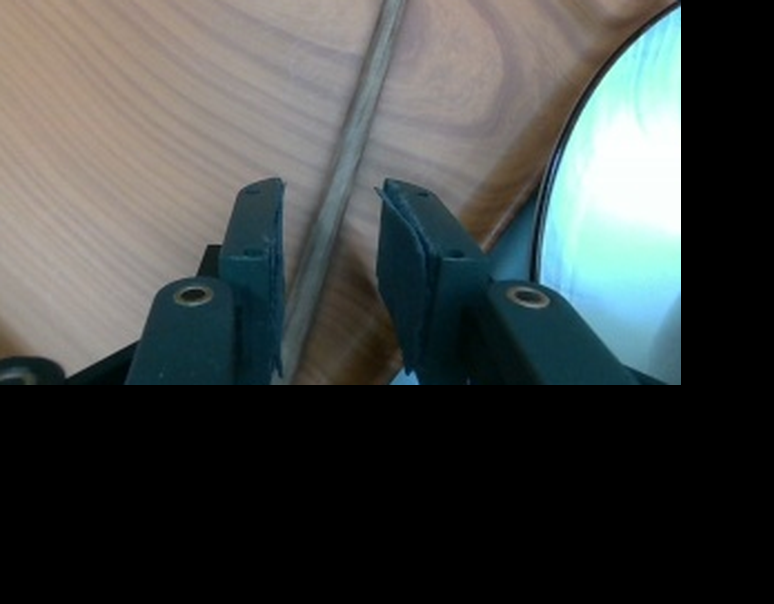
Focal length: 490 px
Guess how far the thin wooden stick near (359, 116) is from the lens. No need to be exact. 5 in
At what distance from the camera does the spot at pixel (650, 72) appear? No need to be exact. 5 in
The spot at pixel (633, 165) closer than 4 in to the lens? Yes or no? no
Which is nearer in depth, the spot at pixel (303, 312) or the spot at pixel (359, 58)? the spot at pixel (303, 312)
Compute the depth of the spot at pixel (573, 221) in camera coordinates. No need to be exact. 4 in
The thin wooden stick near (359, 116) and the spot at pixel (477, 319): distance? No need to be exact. 3 in
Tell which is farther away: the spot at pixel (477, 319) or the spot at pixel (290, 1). the spot at pixel (290, 1)
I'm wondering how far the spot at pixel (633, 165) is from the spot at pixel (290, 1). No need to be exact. 4 in
